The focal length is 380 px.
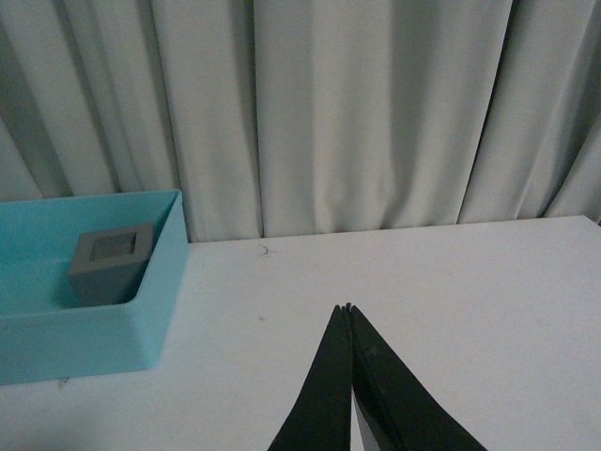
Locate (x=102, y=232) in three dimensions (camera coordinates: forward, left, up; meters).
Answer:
(0.476, 0.254, -0.003)

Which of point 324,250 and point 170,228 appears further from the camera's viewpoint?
point 324,250

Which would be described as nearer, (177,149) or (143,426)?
(143,426)

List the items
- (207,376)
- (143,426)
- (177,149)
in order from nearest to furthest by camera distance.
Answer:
(143,426), (207,376), (177,149)

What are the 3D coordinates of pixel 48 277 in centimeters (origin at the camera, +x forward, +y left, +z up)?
(53.4, 36.4, -6.9)

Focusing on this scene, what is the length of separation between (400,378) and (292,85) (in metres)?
0.45

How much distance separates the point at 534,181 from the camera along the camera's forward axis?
0.59m

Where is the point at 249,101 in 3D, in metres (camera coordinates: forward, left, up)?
(0.490, 0.068, 0.168)

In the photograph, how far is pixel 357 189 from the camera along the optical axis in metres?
0.57

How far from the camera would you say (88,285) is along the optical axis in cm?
42.4

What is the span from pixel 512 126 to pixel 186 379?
52.4 centimetres

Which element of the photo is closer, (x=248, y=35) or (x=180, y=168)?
(x=248, y=35)

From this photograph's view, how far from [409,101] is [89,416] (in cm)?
51.7

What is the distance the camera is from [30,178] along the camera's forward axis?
51.2cm

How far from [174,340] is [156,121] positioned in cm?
27.3

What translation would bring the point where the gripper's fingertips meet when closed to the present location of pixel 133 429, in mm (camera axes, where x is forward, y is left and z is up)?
(247, 164, -165)

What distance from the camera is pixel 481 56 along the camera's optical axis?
0.45m

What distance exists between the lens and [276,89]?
46.6 centimetres

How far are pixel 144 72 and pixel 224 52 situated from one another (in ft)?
0.32

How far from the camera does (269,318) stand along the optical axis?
0.46 m

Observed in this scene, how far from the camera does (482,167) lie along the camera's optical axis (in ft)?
1.83

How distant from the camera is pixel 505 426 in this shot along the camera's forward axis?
0.34m

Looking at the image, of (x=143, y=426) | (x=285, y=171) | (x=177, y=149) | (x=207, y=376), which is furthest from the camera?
(x=285, y=171)

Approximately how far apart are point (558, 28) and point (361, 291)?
39.8cm

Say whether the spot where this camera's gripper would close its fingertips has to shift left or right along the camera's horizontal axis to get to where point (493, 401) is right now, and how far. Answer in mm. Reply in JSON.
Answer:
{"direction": "right", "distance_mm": 181}

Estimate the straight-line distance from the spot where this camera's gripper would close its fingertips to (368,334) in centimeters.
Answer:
1.7

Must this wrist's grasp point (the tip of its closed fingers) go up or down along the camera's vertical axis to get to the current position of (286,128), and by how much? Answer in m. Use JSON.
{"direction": "up", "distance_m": 0.158}
